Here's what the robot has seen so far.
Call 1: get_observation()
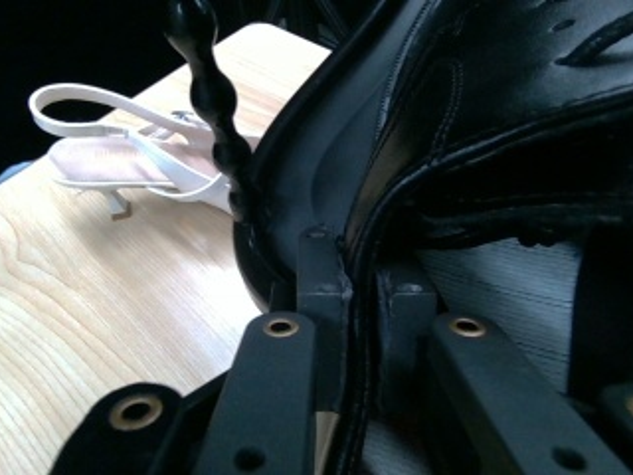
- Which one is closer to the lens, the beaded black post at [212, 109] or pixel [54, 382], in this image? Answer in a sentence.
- Of the beaded black post at [212, 109] and pixel [54, 382], the one in front from the camera's view is the beaded black post at [212, 109].
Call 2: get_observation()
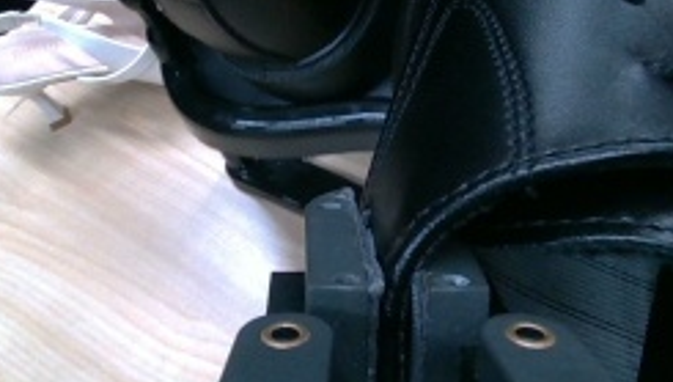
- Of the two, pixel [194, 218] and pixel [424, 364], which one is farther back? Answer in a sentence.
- Between pixel [194, 218] and pixel [424, 364], the object deeper in the scene is pixel [194, 218].
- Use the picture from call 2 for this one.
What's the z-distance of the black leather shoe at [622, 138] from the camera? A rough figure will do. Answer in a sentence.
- Relative to the camera, the black leather shoe at [622, 138] sits at a depth of 8 cm.
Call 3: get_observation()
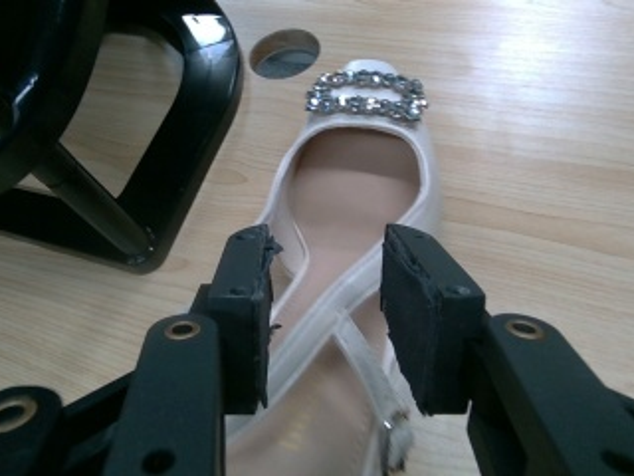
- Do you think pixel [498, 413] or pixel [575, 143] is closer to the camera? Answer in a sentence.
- For pixel [498, 413] versus pixel [575, 143], closer to the camera is pixel [498, 413].
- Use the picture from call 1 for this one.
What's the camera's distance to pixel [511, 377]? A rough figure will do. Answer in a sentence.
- From where the picture was taken, pixel [511, 377] is about 6 cm away.
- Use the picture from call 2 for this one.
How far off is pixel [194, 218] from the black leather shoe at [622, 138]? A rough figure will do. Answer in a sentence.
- The straight-line distance between the black leather shoe at [622, 138] and pixel [194, 218] is 31 cm.
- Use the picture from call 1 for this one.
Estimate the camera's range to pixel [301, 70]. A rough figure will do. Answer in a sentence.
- In camera coordinates, pixel [301, 70] has a depth of 45 cm.
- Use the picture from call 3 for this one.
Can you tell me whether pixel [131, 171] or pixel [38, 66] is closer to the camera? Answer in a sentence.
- Of pixel [131, 171] and pixel [38, 66], nearest the camera position is pixel [38, 66].
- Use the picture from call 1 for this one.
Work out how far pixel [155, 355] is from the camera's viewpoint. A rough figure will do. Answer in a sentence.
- Measured from the camera, pixel [155, 355] is 28 cm away.
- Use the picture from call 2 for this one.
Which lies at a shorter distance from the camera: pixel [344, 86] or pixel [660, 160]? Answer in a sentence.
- Between pixel [344, 86] and pixel [660, 160], the one more in the foreground is pixel [660, 160].
